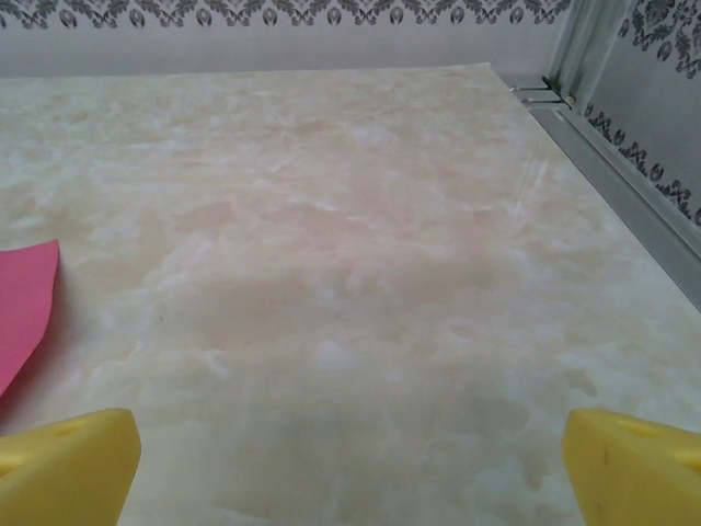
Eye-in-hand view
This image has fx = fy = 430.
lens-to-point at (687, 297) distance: 22.0 cm
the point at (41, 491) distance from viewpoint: 6.6 cm
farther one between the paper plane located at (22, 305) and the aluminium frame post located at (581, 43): the aluminium frame post
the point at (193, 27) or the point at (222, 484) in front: the point at (222, 484)
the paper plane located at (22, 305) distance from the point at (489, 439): 20.9 cm
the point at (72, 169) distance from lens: 27.0 cm
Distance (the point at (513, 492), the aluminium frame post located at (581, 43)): 42.4 cm
